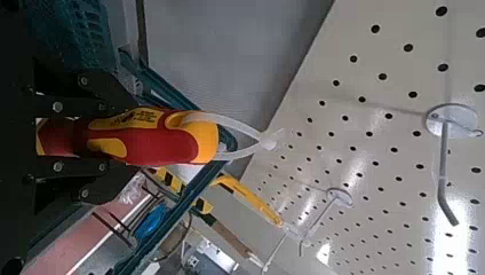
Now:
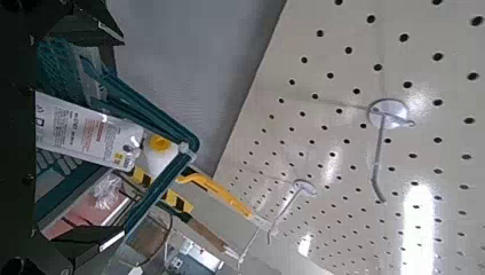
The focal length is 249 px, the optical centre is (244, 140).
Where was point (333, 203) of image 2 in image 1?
[370, 216]
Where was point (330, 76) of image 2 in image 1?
[382, 77]
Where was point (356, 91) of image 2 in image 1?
[412, 94]
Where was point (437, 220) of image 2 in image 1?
out of view
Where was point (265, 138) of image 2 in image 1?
[301, 142]
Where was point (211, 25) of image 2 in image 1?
[249, 22]
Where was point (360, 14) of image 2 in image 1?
[428, 6]
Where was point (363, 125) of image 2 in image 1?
[416, 133]
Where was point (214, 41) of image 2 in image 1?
[251, 39]
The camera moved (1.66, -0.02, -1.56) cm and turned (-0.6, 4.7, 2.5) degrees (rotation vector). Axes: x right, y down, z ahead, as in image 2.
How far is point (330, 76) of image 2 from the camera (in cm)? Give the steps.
In image 1: (382, 77)
Lens distortion: small
With the camera's turn undone = (382, 77) rotated by (0.6, -4.7, -2.5) degrees = (354, 71)
Shift in x = 354 - 330 = 24 px
Pixels from centre = 354 - 244 = 110 px
Depth = (focal length * move right - pixels from centre * move ahead) / shift = (249 * 1.66 - 110 * (-1.56)) / 24 = (413.34 - (-171.6)) / 24 = 584.94 / 24 = 24.4 cm
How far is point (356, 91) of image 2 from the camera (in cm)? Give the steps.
In image 1: (412, 94)
Lens distortion: small
With the camera's turn undone = (412, 94) rotated by (0.6, -4.7, -2.5) degrees = (382, 87)
Shift in x = 382 - 356 = 26 px
Pixels from centre = 382 - 244 = 138 px
Depth = (focal length * move right - pixels from centre * move ahead) / shift = (249 * 1.66 - 138 * (-1.56)) / 26 = (413.34 - (-215.28)) / 26 = 628.62 / 26 = 24.2 cm
